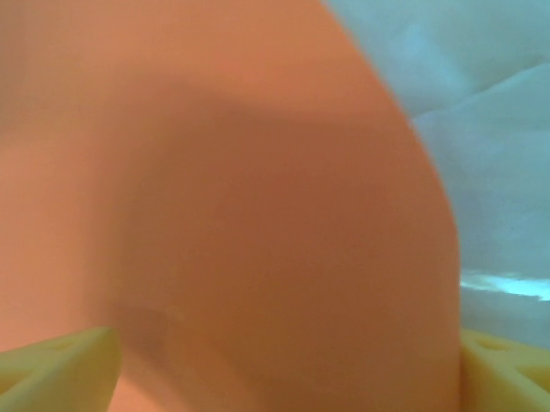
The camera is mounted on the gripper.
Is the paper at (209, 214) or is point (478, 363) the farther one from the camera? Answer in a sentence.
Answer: From the camera's viewpoint, the farther of the paper at (209, 214) and point (478, 363) is the paper at (209, 214).
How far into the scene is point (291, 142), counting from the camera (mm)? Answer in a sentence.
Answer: Relative to the camera, point (291, 142) sits at a depth of 95 millimeters.
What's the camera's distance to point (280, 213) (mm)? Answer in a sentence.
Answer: From where the picture was taken, point (280, 213) is about 94 millimeters away.
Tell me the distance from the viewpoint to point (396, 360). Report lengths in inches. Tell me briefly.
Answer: Point (396, 360) is at a depth of 3.4 inches.
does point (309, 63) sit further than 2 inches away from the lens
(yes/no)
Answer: yes
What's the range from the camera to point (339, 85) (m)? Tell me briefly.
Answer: Point (339, 85) sits 0.095 meters from the camera.
